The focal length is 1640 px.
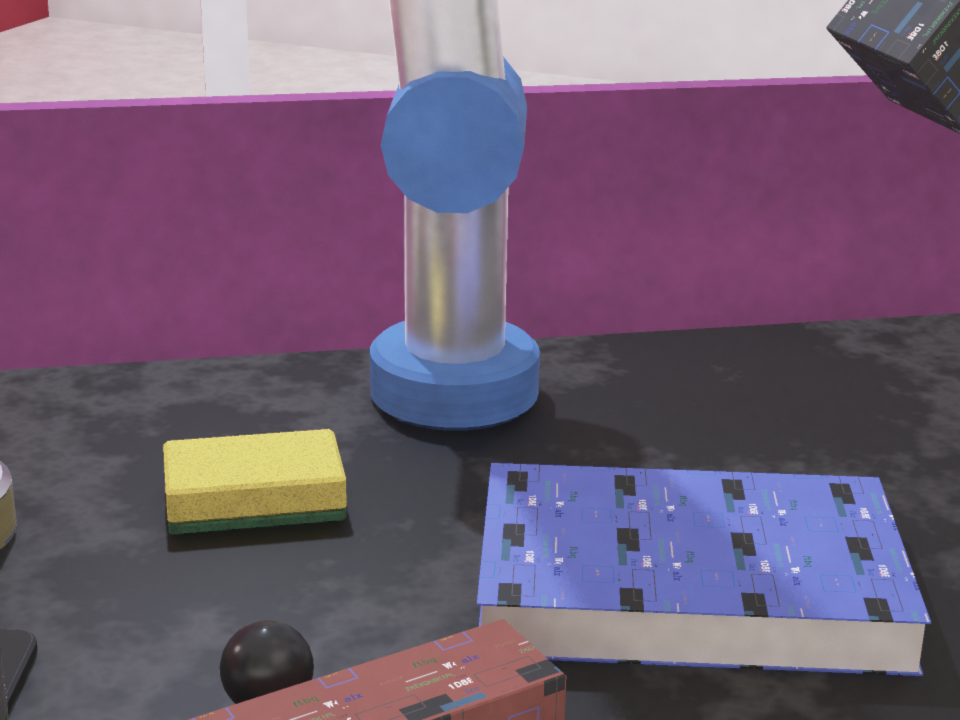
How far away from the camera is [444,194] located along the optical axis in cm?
90.3

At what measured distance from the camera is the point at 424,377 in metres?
0.944

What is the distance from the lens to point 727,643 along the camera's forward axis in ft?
2.417

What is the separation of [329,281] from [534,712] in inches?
23.77

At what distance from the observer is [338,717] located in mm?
646

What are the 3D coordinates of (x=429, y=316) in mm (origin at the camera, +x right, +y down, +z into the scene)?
(-29, -25, 950)

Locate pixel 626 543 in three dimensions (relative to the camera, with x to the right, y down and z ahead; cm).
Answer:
(7.0, 8.7, 78.4)

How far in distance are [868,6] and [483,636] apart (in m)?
0.406

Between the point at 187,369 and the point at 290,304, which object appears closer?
the point at 187,369

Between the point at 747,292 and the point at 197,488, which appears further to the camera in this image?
the point at 747,292

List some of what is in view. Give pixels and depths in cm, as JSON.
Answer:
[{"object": "book", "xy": [700, 569], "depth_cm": 76.3}, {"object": "sponge", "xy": [253, 481], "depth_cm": 84.1}]

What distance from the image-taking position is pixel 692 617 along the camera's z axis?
73.2cm

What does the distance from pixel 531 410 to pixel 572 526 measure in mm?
192

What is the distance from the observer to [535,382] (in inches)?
38.51

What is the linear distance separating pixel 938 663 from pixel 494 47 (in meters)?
0.397

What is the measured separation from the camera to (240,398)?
992 mm

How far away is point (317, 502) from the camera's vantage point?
2.785ft

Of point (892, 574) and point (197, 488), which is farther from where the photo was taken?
point (197, 488)
